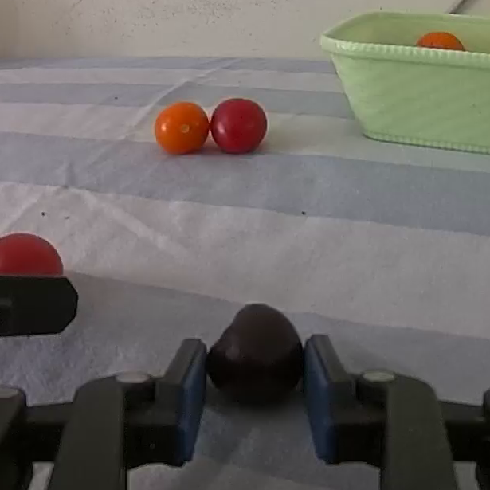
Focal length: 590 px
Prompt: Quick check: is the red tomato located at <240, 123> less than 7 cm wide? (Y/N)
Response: Y

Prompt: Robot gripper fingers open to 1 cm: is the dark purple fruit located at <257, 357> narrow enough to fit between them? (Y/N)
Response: N

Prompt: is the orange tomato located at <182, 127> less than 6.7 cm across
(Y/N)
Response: Y

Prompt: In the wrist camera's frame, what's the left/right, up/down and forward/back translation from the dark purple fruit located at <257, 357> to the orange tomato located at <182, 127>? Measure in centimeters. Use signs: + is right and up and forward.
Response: -3.7, +7.9, +15.9

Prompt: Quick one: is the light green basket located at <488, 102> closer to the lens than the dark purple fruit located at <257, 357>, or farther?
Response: farther

